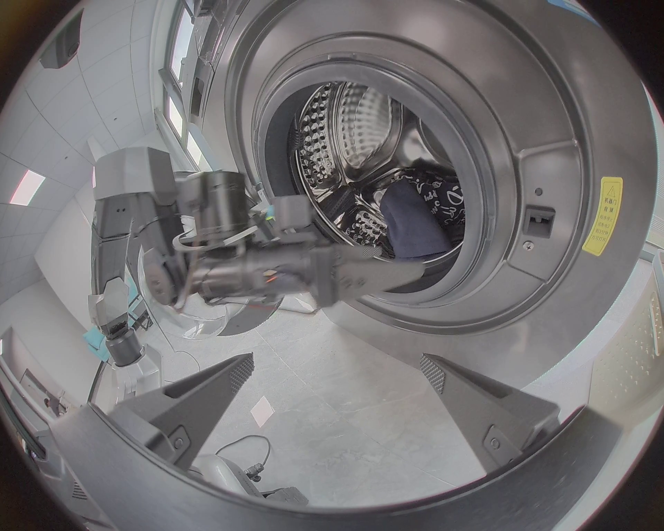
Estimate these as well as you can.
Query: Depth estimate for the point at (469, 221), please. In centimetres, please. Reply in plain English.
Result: The photo places the point at (469, 221) at a depth of 11.4 centimeters.
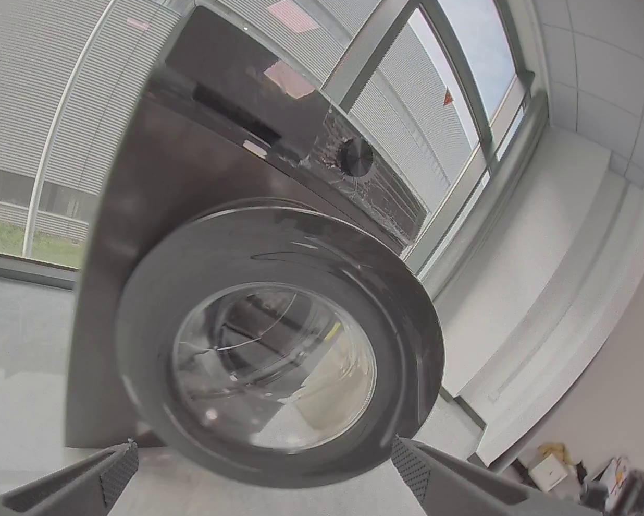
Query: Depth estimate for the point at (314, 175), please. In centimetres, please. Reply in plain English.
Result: The photo places the point at (314, 175) at a depth of 39.1 centimeters.
